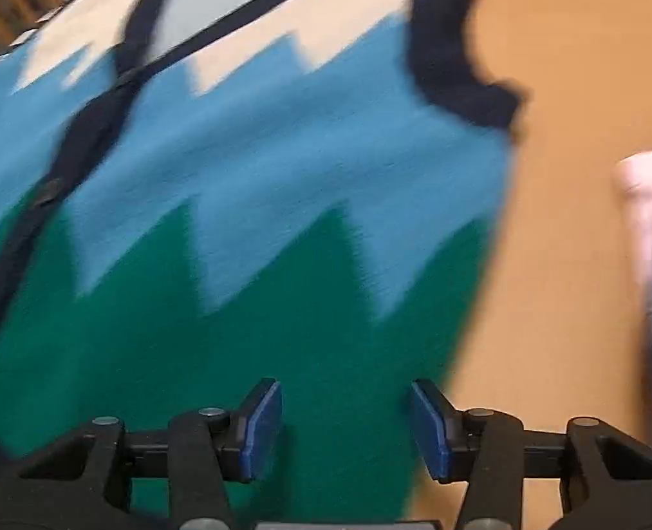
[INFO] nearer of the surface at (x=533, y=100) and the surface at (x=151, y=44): the surface at (x=533, y=100)
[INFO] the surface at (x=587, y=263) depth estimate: 219 millimeters
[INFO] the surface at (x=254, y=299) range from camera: 219 millimeters
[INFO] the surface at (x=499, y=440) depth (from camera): 84 millimeters
